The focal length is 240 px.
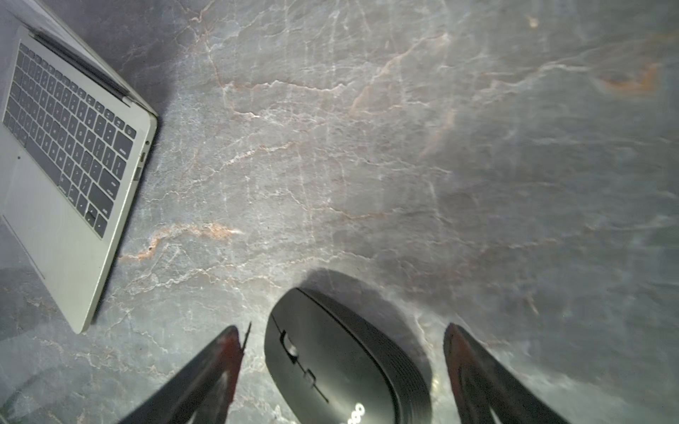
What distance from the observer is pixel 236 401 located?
0.169 metres

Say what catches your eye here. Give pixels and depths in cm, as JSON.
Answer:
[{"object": "flat oval black mouse", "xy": [342, 370], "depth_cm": 11.2}]

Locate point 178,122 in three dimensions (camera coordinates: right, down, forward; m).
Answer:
(-0.136, -0.065, 0.199)

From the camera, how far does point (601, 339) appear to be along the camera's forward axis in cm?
10.0

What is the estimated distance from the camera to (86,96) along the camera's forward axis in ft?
0.793

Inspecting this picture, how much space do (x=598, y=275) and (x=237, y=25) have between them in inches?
10.04

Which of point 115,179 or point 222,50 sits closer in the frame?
point 222,50

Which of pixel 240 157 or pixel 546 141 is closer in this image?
pixel 546 141

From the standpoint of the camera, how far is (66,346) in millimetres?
255

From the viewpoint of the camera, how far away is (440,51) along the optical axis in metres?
0.126

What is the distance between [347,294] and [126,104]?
0.825 ft

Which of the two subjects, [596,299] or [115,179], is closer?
[596,299]

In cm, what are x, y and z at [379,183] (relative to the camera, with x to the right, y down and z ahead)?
(2.2, -1.2, 13.6)

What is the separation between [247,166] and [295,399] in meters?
0.137

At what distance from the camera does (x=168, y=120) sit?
0.204 metres

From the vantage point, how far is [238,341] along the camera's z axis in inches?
3.70

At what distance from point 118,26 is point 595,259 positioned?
40.3cm

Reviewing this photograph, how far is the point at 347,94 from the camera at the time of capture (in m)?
0.145
